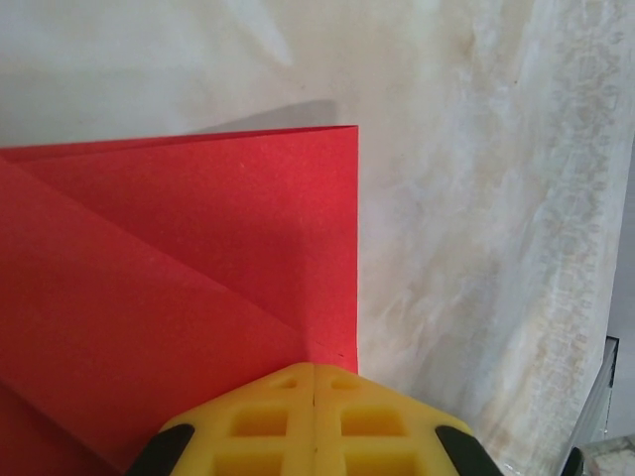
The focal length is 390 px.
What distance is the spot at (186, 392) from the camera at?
Approx. 7.2 centimetres
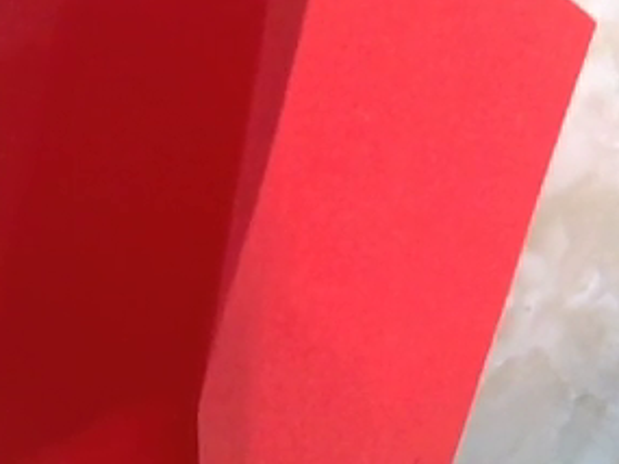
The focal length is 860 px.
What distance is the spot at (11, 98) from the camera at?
Approx. 9.3 centimetres
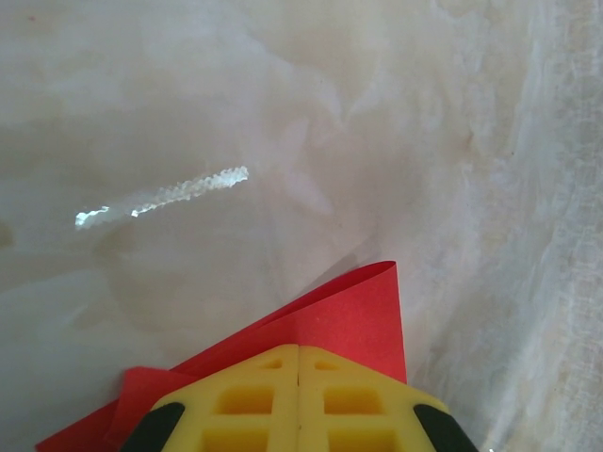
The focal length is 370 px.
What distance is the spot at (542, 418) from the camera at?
Approx. 23.7 centimetres
